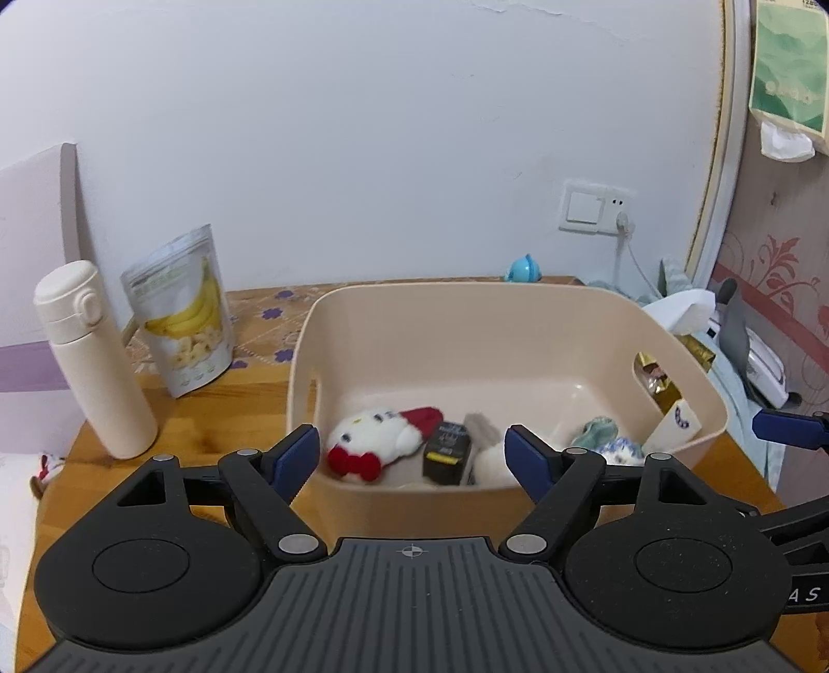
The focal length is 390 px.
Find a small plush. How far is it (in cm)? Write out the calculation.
Location: (369, 440)
Edges: (364, 410), (398, 458)
Apparent size = sqrt((398 - 364)^2 + (458 - 410)^2) = 59 px
True size: about 4.5 cm
Distance from the camera = focal length * true size / apparent size = 390 * 4.5 / 59 = 29.7 cm
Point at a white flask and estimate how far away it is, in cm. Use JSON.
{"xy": [104, 361], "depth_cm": 23.6}
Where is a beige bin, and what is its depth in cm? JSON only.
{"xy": [542, 358], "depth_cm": 38.3}
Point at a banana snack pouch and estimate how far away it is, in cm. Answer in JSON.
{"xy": [174, 288], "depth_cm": 32.7}
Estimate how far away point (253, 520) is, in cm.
6.7
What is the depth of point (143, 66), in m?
0.332
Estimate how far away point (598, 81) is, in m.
0.473
